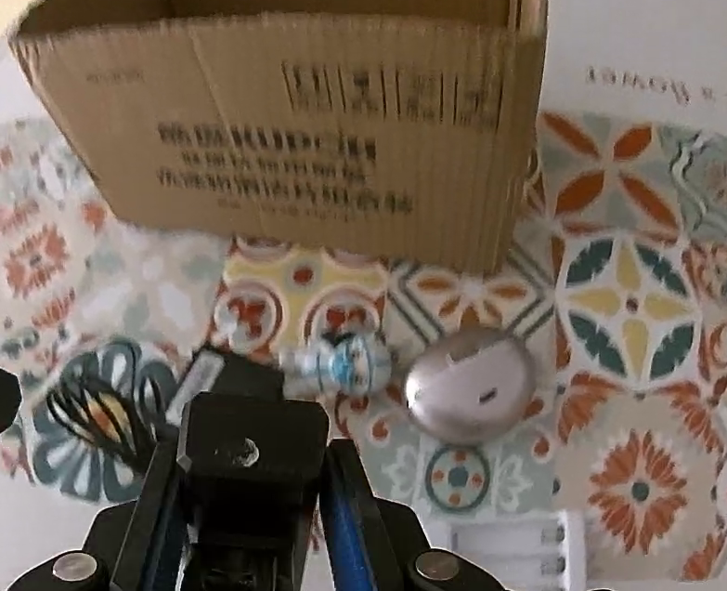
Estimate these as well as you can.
Query: Now determine: the spot at pixel 247,427 or the spot at pixel 629,285, which is farther from the camera? Answer in a sentence.
Result: The spot at pixel 629,285 is more distant.
Query: distance from the spot at pixel 629,285 to the spot at pixel 571,221? Tell me briefly.
Result: About 0.051 meters, straight-line.
Query: Depth difference? the spot at pixel 598,18 vs. the spot at pixel 198,491. Tell me briefly.
Result: Roughly 0.334 meters.
Query: What is the depth value of the spot at pixel 571,221? Tell me briefly.
Result: 0.319 meters.
Query: Determine whether the spot at pixel 529,98 is positioned farther from the camera than the spot at pixel 556,55.
Result: no
Query: Estimate the true distance between the spot at pixel 556,55 and the spot at pixel 198,491. Tell me briefly.
Result: Around 0.420 meters, point to point.
